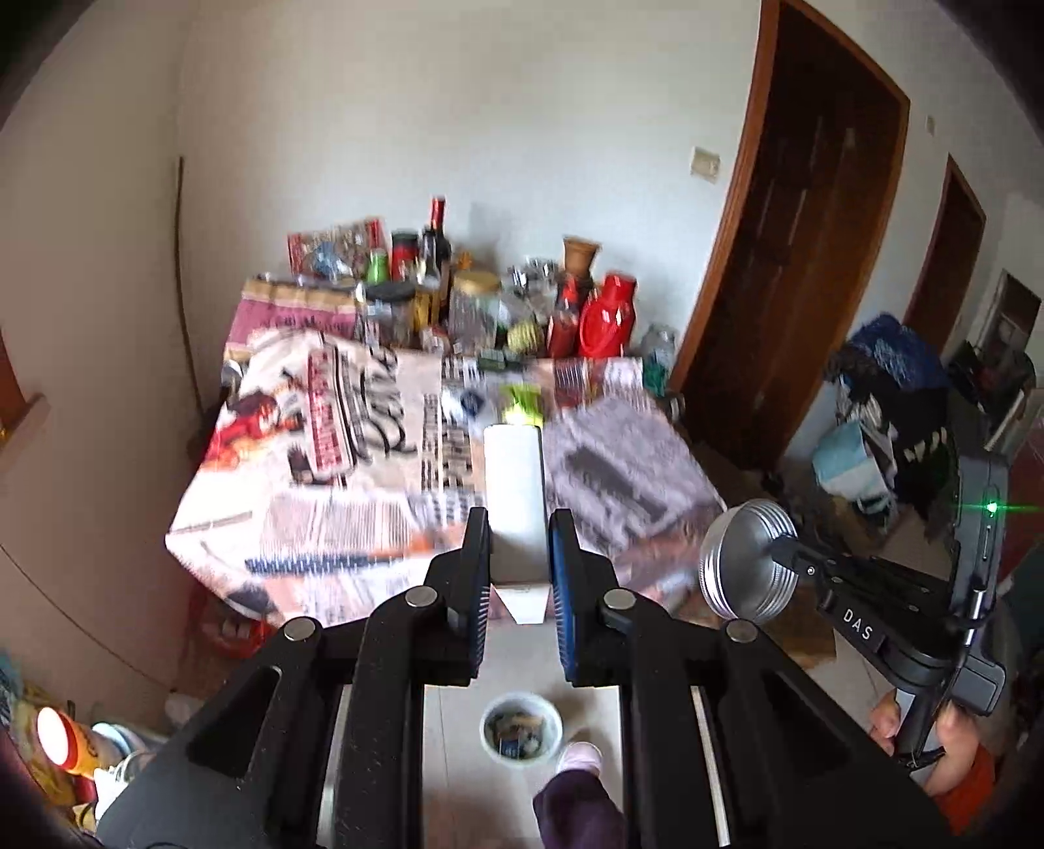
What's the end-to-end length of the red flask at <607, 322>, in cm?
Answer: Roughly 17.1 cm.
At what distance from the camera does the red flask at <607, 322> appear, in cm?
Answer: It's 74.0 cm away.
